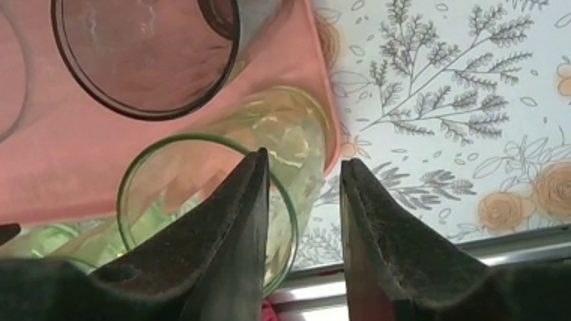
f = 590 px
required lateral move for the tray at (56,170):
Left.
